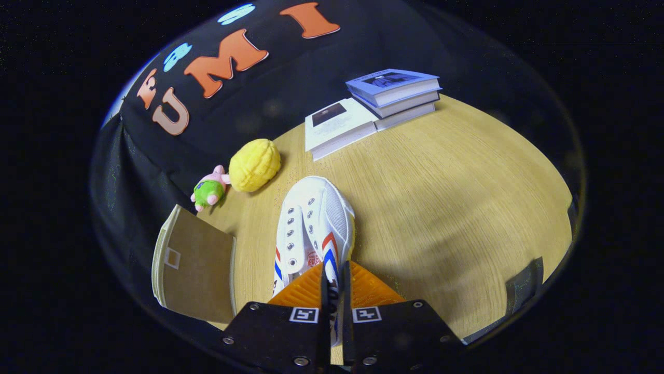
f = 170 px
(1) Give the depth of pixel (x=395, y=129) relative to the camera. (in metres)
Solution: Close to 0.330 m.
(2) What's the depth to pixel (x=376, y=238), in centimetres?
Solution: Pixel (x=376, y=238) sits about 20.2 cm away.
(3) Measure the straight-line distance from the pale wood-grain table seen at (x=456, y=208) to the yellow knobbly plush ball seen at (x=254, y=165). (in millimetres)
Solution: Best guess: 418 mm.
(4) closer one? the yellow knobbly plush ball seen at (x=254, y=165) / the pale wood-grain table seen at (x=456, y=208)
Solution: That would be the pale wood-grain table.
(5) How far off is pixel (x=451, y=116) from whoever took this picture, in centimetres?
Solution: 27.5 cm, roughly.
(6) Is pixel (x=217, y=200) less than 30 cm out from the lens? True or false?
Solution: False.
